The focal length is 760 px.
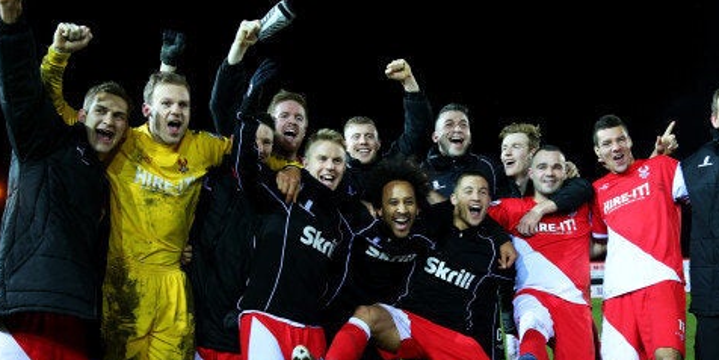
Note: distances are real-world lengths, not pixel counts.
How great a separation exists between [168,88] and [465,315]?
2.51 m

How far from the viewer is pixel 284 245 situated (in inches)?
188

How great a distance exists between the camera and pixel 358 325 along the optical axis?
490 centimetres

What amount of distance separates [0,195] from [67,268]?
97.2 ft

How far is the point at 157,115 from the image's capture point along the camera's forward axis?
4.76 meters

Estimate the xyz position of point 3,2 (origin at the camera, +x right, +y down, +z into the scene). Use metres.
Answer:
(-1.70, -0.85, 3.73)

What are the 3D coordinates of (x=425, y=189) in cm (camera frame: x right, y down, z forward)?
(50, 7, 575)

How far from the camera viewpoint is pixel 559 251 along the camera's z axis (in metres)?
5.82

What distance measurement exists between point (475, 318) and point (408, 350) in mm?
587

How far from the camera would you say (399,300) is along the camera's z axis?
5.32 meters

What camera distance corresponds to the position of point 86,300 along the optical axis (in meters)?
3.98

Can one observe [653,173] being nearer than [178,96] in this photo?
No

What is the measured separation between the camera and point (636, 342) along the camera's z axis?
17.6 feet

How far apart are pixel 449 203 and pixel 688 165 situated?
1.78m

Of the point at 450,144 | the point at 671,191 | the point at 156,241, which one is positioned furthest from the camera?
the point at 450,144

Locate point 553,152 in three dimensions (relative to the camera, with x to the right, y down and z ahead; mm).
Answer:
(1574, -227, 6054)

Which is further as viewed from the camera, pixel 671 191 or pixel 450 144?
pixel 450 144

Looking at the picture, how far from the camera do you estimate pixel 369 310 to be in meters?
5.05

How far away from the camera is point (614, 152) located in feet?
19.2

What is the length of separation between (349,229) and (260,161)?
74 cm

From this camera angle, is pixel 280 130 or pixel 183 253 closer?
pixel 183 253

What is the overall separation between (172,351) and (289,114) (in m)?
2.08

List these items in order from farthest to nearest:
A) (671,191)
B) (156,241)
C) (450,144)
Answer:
1. (450,144)
2. (671,191)
3. (156,241)
